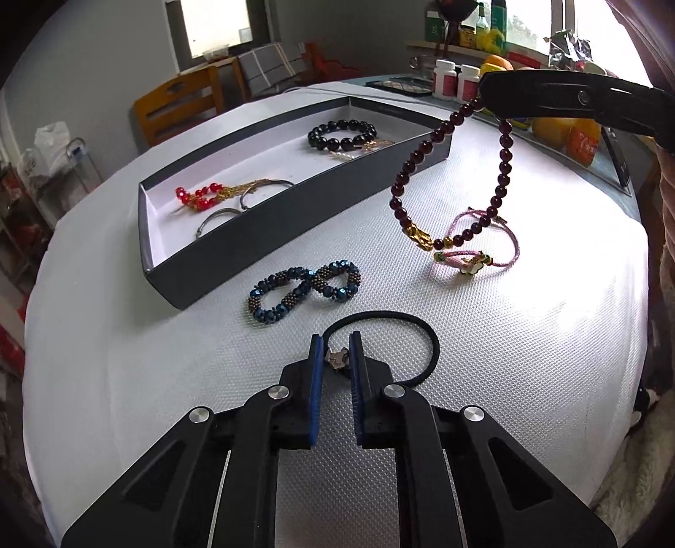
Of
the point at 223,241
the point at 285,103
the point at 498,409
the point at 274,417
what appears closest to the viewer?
the point at 274,417

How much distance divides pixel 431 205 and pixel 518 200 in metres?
0.100

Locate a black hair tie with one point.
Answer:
[429,331]

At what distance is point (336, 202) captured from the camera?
0.605 ft

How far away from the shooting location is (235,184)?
237mm

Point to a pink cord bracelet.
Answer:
(477,257)

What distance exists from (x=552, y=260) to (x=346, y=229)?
0.166 metres

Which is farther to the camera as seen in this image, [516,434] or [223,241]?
[223,241]

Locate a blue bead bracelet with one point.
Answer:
(304, 291)

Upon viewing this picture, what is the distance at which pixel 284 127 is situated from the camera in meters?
0.276

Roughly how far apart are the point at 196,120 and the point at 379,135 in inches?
41.97

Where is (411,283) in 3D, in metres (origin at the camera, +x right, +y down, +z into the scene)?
(0.044, 0.003, 0.151)

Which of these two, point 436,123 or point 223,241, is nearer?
point 223,241

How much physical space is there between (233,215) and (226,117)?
40.2 centimetres

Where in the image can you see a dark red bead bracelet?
(504, 145)

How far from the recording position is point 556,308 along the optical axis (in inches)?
5.01

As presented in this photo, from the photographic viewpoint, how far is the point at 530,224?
17.7 cm

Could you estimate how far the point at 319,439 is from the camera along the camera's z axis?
10.2 cm

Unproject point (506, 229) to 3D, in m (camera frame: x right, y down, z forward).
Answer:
(0.136, -0.040, 0.174)

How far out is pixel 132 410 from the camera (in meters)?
0.108

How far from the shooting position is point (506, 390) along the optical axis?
0.104 m
